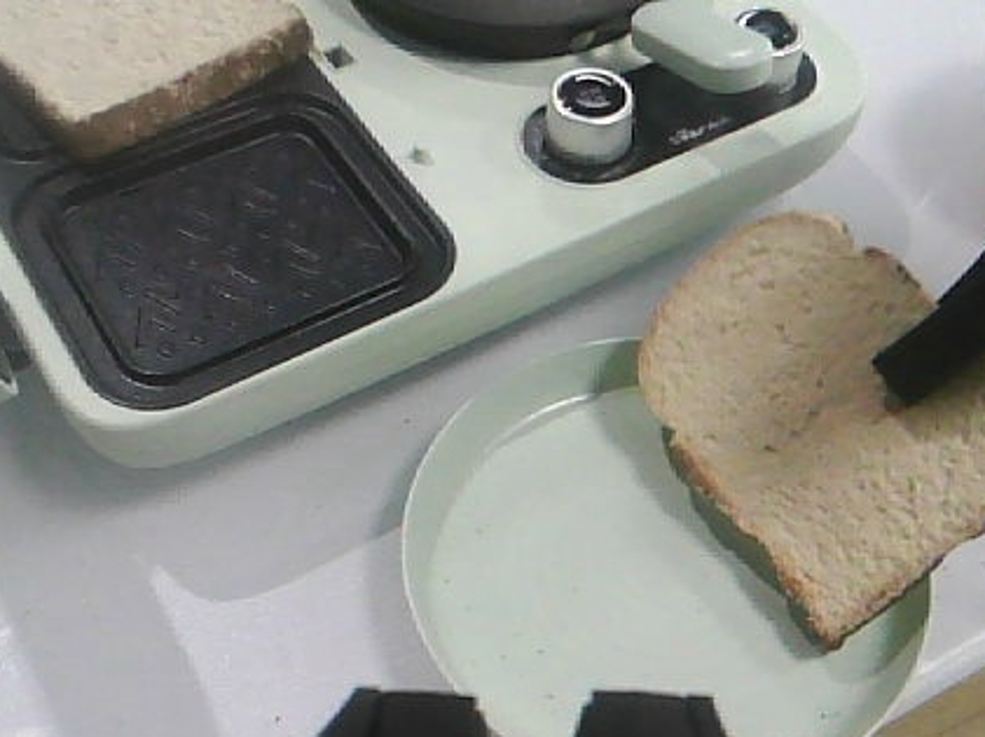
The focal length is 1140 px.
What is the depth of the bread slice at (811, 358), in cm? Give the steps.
Physical size ≈ 13.2 cm
Endpoints: (719, 243), (958, 541)
Apparent size = √((958 − 719)² + (541 − 243)²) = 382 px
Depth = focal length × physical size / apparent size = 1140 × 13.2 / 382 = 39.4 cm
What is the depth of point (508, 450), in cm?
43.6
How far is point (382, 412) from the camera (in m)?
0.451
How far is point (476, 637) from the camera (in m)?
0.395
